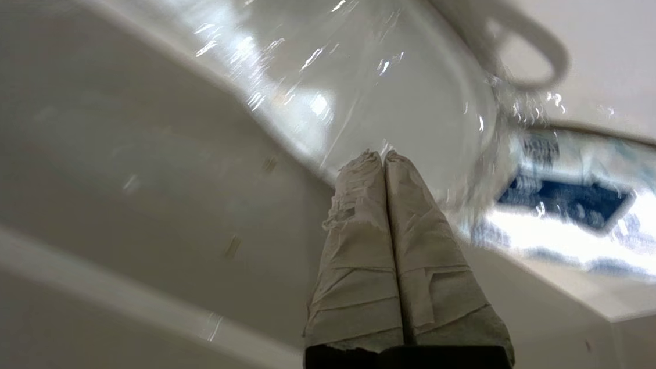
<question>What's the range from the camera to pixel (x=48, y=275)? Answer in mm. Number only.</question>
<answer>180</answer>
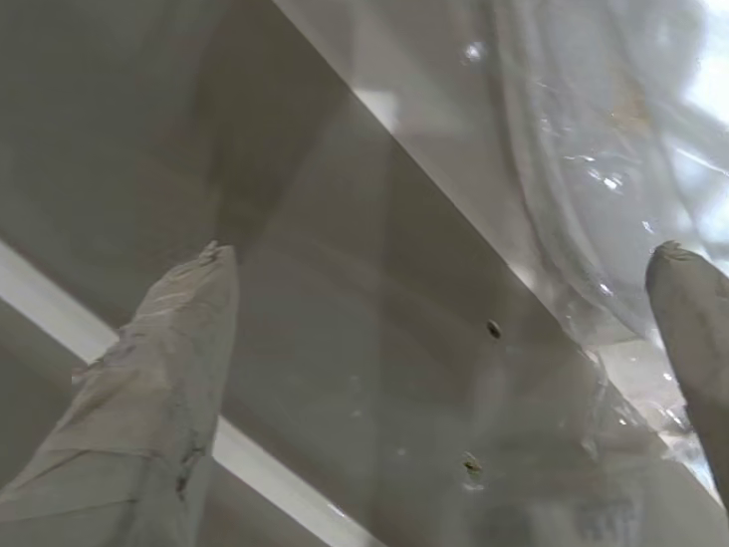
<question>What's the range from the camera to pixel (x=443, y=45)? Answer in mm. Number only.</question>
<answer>216</answer>
